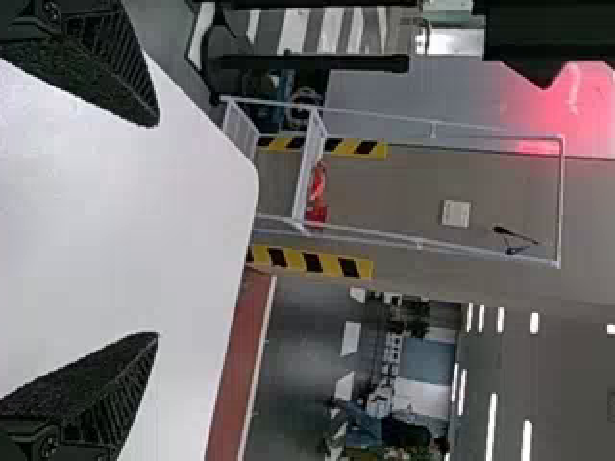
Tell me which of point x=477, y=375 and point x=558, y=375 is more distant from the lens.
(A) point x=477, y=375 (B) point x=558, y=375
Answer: (A)
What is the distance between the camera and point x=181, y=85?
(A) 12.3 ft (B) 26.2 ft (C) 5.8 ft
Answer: (C)
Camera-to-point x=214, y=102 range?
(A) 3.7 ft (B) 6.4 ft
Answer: (B)
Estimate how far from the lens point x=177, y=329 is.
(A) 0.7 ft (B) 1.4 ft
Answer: (B)
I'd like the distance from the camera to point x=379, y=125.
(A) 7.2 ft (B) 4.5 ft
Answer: (A)
